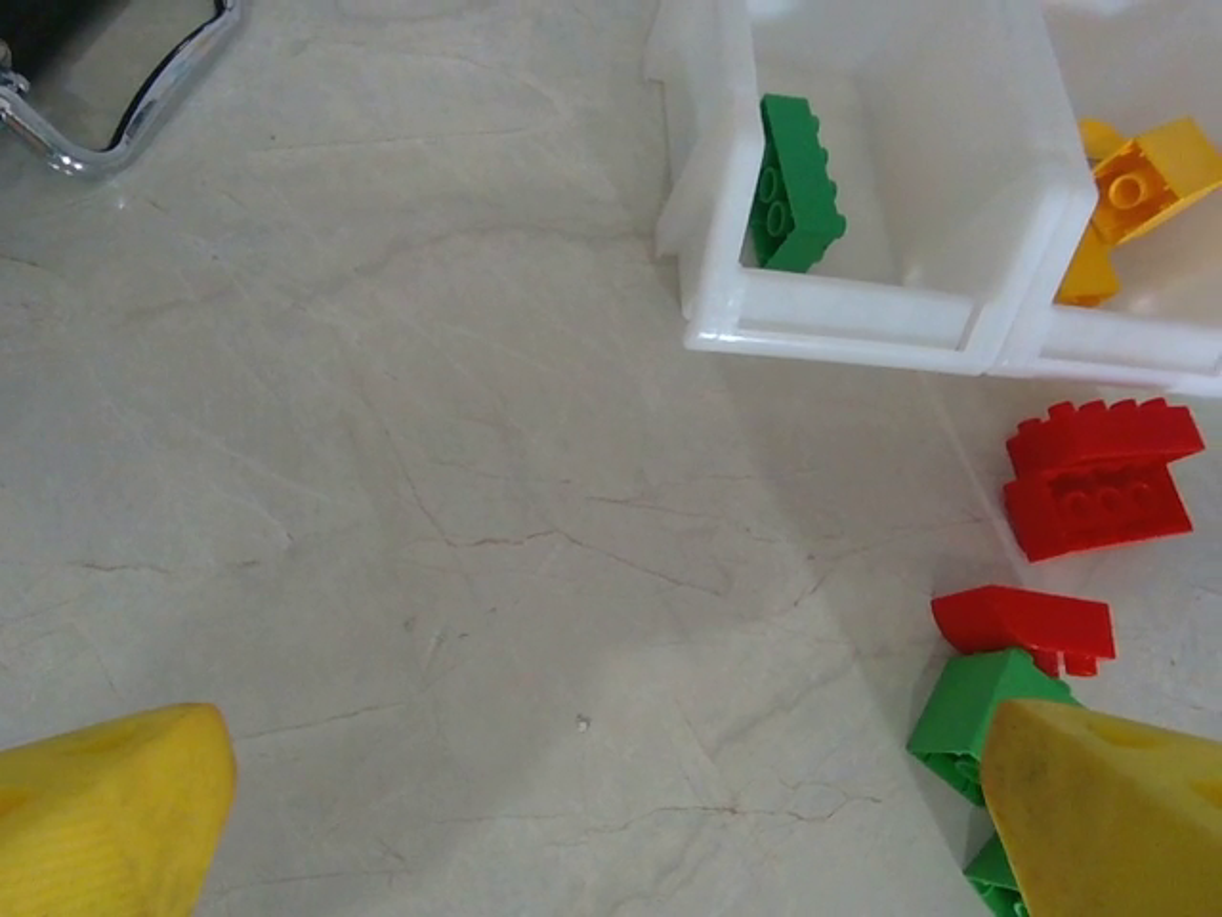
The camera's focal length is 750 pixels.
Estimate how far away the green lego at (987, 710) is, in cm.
25.0
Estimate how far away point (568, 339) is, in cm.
27.3
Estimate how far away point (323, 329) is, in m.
0.251
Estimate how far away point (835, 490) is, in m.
0.279
